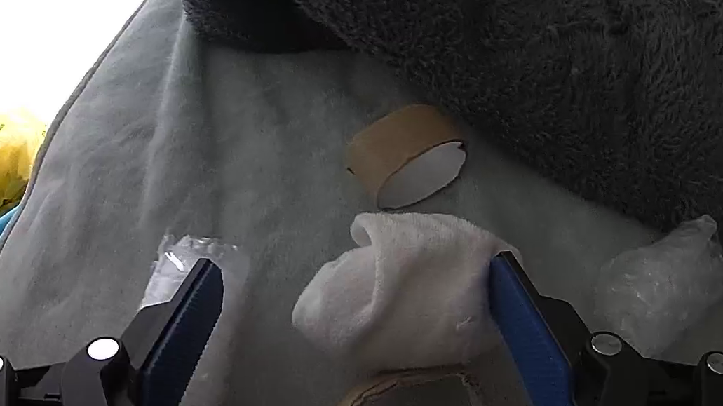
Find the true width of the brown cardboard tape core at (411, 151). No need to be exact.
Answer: 41 millimeters.
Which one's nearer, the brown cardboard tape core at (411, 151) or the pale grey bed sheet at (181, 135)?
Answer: The brown cardboard tape core.
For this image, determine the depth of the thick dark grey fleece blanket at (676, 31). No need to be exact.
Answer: 136 millimeters.
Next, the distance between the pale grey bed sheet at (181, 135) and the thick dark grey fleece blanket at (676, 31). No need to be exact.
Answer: 240 millimeters.
